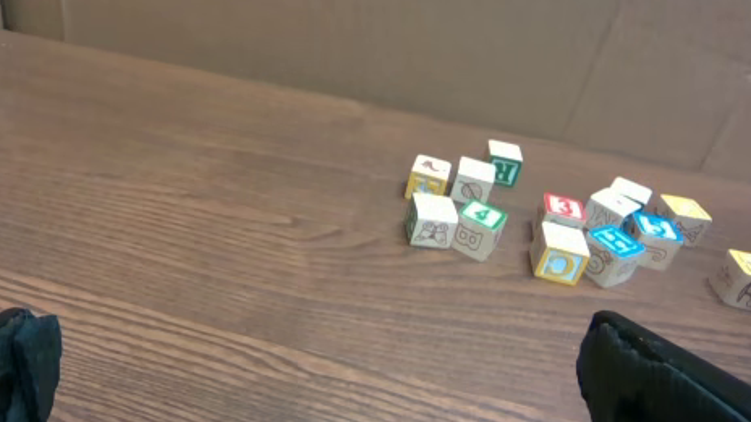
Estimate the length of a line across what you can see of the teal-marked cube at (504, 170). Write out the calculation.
Real size ≈ 3.9 cm
Edge pixels: (504, 143), (504, 185)
Apparent size = 185 − 143 = 42 px
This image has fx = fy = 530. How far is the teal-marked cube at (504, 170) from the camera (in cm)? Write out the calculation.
Distance from the camera = focal length × real size / apparent size = 530 × 3.9 / 42 = 49.2 cm
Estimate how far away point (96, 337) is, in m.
0.292
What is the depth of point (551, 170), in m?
0.534
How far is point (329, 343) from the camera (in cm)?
30.8
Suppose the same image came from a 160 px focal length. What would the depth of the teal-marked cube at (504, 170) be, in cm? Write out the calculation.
Distance from the camera = focal length × real size / apparent size = 160 × 3.9 / 42 = 14.9 cm
